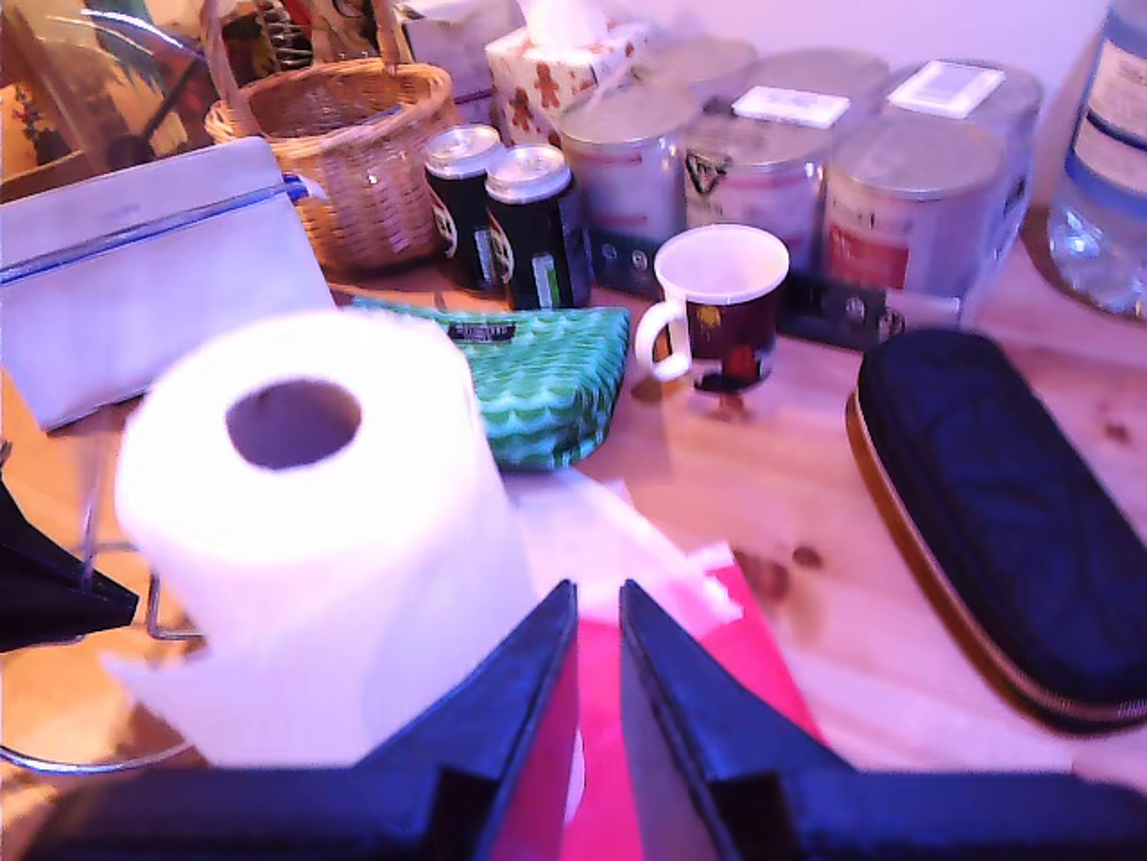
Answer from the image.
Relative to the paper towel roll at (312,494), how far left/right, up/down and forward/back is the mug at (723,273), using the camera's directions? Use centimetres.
right by 15.2, then up by 11.3, then forward by 29.2

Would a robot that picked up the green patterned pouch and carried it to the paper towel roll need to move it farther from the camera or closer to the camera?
closer

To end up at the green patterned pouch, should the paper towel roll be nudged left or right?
right

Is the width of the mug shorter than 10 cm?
yep

